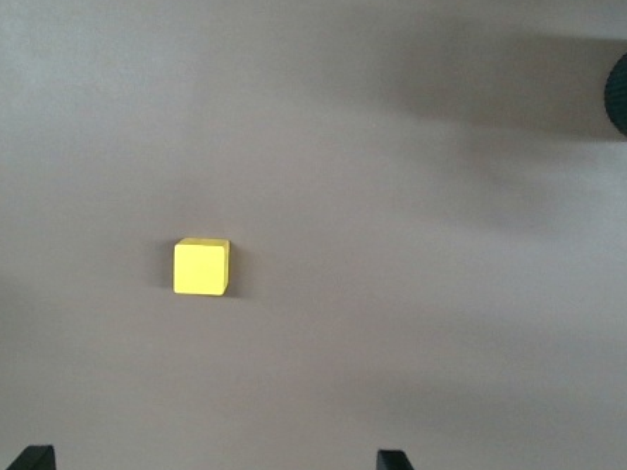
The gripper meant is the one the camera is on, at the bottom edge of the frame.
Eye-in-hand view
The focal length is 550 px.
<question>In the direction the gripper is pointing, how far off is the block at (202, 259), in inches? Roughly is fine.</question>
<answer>Approximately 15 inches</answer>
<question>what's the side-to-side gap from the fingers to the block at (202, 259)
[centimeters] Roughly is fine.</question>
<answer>4 centimeters left</answer>
